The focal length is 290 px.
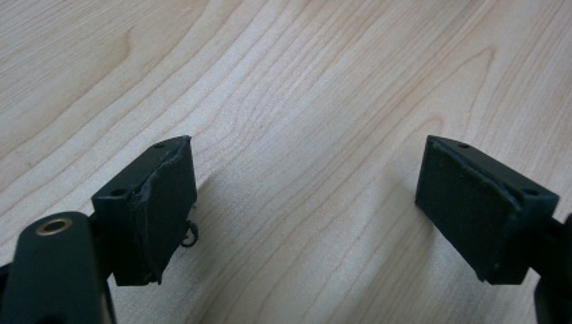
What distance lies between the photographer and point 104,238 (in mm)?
61

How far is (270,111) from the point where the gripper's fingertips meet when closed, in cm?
2.8

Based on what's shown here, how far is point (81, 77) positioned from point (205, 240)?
90 mm

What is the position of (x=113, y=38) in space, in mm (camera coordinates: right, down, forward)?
(-78, -56, 132)

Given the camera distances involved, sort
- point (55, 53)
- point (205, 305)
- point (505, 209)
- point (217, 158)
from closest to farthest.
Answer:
point (505, 209) → point (205, 305) → point (217, 158) → point (55, 53)

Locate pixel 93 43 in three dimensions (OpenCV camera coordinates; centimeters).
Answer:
(-8.7, -5.3, 13.1)

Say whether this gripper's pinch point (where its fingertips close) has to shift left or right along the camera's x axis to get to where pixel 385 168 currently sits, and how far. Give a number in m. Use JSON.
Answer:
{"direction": "right", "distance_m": 0.026}

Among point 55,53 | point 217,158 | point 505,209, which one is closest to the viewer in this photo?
point 505,209

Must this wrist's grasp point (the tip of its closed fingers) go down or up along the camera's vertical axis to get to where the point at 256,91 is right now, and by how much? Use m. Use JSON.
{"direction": "up", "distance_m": 0.031}

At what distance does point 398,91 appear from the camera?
120mm

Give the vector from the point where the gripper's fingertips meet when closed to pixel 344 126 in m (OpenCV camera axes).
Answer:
(0.013, -0.016, 0.002)

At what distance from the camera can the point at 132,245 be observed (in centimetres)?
6.3

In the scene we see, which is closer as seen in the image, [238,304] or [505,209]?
[505,209]

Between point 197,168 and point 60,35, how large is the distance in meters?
0.097

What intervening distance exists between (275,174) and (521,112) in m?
0.101

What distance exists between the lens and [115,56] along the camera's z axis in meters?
0.128

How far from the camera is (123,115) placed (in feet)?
0.377

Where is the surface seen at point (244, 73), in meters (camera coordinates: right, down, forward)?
(-0.017, -0.037, 0.124)

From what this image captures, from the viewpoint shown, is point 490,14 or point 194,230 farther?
point 490,14

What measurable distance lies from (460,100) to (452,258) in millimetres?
64

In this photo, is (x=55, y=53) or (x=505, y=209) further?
(x=55, y=53)

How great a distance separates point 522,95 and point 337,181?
8.8 cm

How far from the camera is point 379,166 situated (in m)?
0.106

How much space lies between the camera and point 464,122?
11.4 cm

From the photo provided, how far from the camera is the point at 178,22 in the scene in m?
0.137

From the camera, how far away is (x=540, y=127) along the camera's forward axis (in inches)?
4.46

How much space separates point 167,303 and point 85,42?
0.391ft
